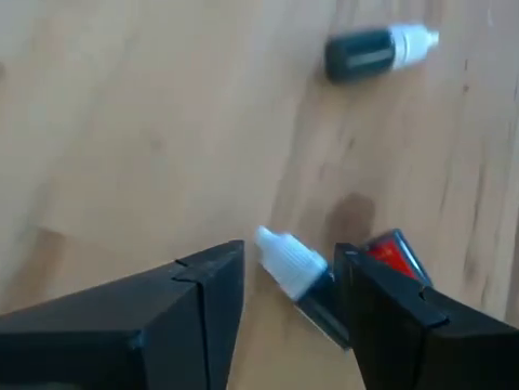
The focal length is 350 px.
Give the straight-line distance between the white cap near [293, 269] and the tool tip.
5 mm
